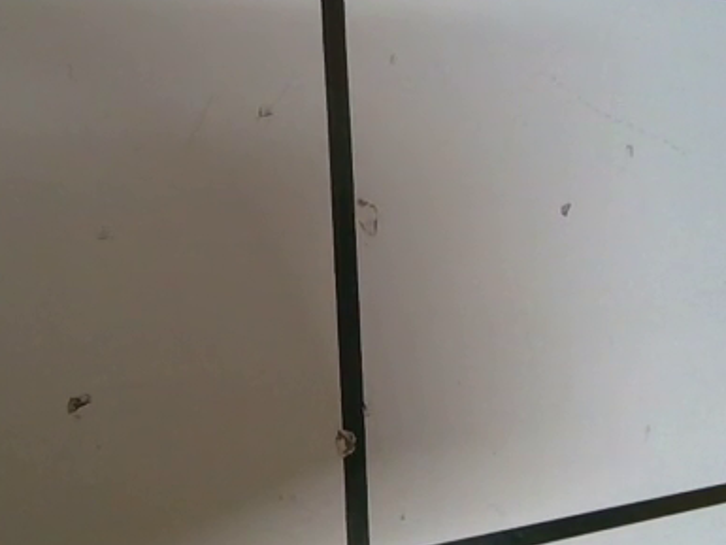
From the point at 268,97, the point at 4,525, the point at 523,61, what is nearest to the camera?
the point at 4,525

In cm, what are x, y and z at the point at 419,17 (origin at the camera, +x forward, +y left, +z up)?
(12.5, -0.9, 4.0)

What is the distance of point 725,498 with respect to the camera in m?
0.155

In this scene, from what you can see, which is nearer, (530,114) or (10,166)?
(10,166)

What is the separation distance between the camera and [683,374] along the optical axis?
150mm

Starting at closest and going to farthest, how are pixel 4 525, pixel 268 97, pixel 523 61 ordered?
pixel 4 525
pixel 268 97
pixel 523 61

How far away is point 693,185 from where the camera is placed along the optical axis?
153mm

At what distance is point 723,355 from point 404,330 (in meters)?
0.074

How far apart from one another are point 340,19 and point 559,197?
4.9 centimetres

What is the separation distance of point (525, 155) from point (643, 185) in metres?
0.028

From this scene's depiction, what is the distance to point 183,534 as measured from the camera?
0.101 metres

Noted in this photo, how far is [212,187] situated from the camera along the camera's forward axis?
0.106 m

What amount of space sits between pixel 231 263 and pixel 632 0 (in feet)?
0.303

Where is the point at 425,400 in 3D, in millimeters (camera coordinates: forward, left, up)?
(122, -10, -21)

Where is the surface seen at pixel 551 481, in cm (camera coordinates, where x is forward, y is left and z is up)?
(13.3, -3.3, -3.7)

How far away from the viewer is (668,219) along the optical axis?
150 mm

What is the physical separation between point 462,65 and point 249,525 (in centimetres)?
8.1

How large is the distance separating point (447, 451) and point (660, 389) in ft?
0.162

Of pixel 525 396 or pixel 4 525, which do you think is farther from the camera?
pixel 525 396

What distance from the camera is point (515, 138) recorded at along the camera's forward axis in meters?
0.133

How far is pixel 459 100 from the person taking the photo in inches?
5.02

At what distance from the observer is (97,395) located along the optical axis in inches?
3.80

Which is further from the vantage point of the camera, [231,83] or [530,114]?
[530,114]
